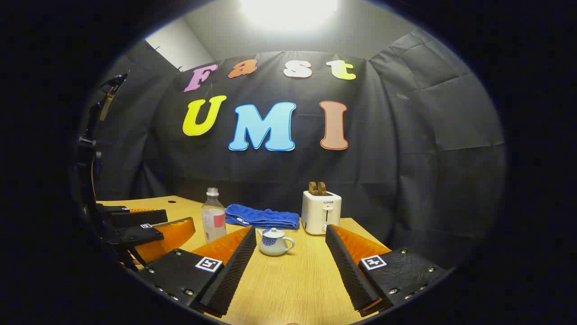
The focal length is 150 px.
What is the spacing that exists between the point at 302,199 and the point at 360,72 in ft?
3.54

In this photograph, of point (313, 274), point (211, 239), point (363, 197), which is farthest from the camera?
point (363, 197)

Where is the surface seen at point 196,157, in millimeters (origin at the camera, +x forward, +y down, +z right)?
(716, -56, -544)

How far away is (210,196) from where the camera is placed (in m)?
0.29

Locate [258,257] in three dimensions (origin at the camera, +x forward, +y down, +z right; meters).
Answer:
(0.296, 0.270, -0.080)

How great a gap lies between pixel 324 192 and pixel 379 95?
31.99 inches

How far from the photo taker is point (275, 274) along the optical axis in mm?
230

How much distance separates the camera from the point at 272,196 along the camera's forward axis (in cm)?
70.7

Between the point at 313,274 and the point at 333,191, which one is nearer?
the point at 313,274

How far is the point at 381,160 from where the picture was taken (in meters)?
0.66

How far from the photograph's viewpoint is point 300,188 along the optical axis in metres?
0.70

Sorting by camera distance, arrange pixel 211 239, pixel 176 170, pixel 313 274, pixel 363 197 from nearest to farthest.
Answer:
pixel 313 274 → pixel 211 239 → pixel 363 197 → pixel 176 170

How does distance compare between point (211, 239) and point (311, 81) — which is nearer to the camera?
point (211, 239)

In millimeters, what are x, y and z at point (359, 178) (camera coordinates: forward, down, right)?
(678, 75, 366)

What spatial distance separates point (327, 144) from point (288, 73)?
2.062 feet

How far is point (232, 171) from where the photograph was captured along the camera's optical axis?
0.71 metres

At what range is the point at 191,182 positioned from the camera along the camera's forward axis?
2.348 ft

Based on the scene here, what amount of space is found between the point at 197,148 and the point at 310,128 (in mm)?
659

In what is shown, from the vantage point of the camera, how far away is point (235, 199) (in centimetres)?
71.5

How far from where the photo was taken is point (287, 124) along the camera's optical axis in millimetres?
716

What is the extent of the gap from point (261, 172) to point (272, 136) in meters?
0.22

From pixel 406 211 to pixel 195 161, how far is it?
1197mm
